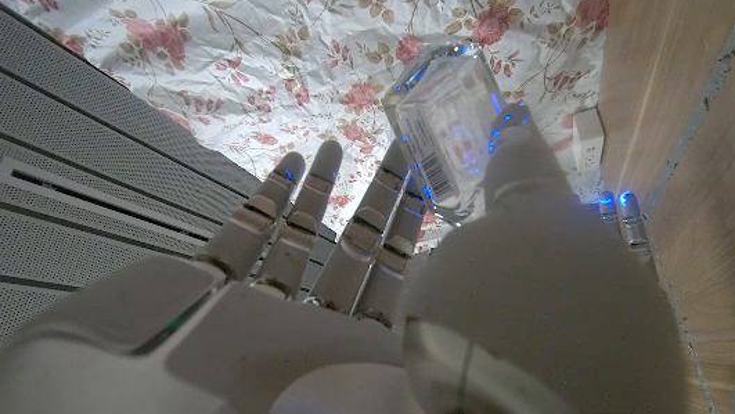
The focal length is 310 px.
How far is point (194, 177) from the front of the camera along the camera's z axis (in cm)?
146.9

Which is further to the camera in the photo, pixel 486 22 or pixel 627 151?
pixel 627 151

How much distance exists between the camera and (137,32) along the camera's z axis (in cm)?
54.3

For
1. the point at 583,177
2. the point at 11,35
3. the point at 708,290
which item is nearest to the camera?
the point at 708,290

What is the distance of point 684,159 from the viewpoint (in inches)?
14.81

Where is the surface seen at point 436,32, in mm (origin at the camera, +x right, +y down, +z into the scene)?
(111, -259, 525)

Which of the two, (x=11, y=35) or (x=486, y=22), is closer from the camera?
(x=486, y=22)

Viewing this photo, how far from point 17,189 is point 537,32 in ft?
4.89

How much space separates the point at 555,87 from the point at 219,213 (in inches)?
57.36

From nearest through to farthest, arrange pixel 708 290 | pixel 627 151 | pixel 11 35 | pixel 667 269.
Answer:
1. pixel 708 290
2. pixel 667 269
3. pixel 627 151
4. pixel 11 35

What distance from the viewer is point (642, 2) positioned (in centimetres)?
40.7

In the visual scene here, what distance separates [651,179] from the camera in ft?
1.58

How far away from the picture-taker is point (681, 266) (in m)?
0.43

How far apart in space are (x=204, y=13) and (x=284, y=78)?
148 millimetres

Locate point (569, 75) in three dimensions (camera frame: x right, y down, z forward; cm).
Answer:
(38.3, -22.9, 61.7)

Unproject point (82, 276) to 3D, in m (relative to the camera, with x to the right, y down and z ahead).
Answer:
(-1.009, 0.228, 1.061)

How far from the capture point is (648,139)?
1.524ft

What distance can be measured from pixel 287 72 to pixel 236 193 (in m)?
1.21

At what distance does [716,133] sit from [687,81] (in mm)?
66

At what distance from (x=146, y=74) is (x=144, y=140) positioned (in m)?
0.90

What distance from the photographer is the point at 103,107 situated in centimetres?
123.1

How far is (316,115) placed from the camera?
0.65m

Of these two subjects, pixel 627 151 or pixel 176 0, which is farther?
pixel 627 151
